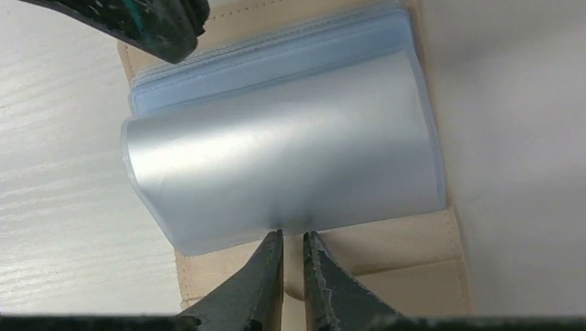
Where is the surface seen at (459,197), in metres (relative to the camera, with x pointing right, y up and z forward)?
(0.057, -0.011, 0.147)

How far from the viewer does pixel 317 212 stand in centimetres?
14.3

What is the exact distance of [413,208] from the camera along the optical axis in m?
0.144

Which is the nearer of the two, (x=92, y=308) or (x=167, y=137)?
(x=167, y=137)

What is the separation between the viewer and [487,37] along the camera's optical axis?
141 millimetres

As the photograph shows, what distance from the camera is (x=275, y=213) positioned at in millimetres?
143

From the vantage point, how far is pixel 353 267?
15.3 centimetres

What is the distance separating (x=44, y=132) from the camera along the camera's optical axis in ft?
0.568

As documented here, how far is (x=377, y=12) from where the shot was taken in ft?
0.469

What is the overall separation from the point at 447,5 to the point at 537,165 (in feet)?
0.198

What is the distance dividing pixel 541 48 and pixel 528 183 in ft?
0.143

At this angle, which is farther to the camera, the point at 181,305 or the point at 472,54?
the point at 181,305

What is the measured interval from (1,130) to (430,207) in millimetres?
171

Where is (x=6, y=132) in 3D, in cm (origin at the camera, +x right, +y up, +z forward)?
(-11.7, 1.3, 17.6)

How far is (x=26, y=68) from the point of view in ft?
0.563

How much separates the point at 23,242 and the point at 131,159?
8.0 centimetres

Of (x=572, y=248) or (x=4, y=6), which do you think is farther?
(x=4, y=6)

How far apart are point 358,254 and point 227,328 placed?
0.090 meters

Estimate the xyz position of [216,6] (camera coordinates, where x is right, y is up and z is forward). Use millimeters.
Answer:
(-27, 56, 156)

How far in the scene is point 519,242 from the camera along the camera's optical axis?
14.5cm

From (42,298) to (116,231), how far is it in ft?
0.159
